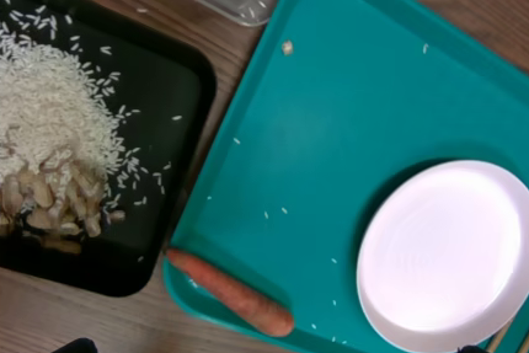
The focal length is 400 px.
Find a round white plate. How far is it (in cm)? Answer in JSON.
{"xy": [450, 251], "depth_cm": 37.5}
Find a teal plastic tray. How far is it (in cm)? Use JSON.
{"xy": [357, 110], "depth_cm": 32.7}
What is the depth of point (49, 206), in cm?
29.1
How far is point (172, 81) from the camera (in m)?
0.30
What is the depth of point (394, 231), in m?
0.36
